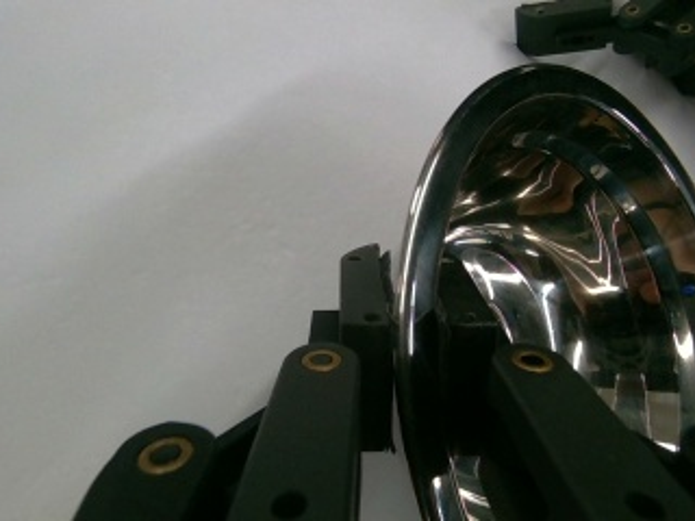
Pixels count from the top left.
how far the point at (253, 176) from the bowl @ (591, 283)
=> 122 mm.
Camera-to-bowl @ (591, 283) range?
=> 164 mm.
Say whether the point at (487, 215) is located less than 73 mm from the camera that shot this. True or false?
=> False.
Need depth of the point at (253, 176) from the camera.
=> 152 mm.
What's the straight distance from the point at (630, 229) over to the point at (331, 326)?
=> 126 mm.
How far off is the point at (630, 229) from whoever took this picture?
=> 162 mm.
Which is nearest the camera out of the point at (64, 98) and the point at (331, 326)?
=> The point at (331, 326).
